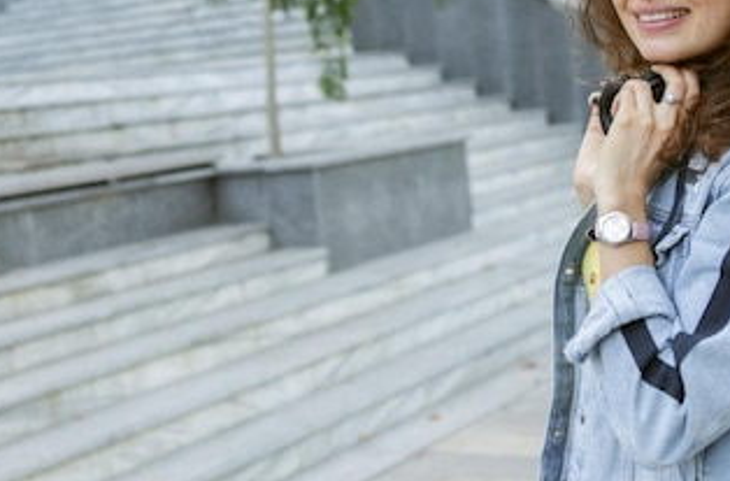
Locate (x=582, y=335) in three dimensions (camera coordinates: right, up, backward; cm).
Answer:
(24, -11, -158)

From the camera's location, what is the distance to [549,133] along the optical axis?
485 inches

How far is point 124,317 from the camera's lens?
21.0 feet

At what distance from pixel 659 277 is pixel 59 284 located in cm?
518

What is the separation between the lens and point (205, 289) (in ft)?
22.7

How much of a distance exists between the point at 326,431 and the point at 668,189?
4459 millimetres

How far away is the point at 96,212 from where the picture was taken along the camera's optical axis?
7.27 metres

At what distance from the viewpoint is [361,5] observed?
13.3 meters

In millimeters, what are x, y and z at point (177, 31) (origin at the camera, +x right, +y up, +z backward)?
(-1732, 1936, -13189)

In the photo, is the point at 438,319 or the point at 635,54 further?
the point at 438,319

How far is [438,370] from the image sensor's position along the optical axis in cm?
683

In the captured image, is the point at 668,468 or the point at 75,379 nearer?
the point at 668,468

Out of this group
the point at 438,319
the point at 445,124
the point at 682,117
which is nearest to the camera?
the point at 682,117

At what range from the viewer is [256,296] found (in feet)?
24.0

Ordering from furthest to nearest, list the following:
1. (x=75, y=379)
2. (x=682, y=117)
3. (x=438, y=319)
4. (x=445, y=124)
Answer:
1. (x=445, y=124)
2. (x=438, y=319)
3. (x=75, y=379)
4. (x=682, y=117)

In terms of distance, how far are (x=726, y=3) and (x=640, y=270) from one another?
33 centimetres

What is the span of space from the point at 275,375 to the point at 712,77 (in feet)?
15.7

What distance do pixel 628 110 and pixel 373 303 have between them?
6.05m

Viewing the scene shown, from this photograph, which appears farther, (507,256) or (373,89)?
(373,89)

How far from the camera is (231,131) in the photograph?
9.68 m

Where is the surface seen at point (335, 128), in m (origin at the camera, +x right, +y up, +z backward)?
(-0.22, 0.83, -10.61)

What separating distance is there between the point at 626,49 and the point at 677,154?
0.28 metres

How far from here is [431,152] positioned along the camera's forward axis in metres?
9.00
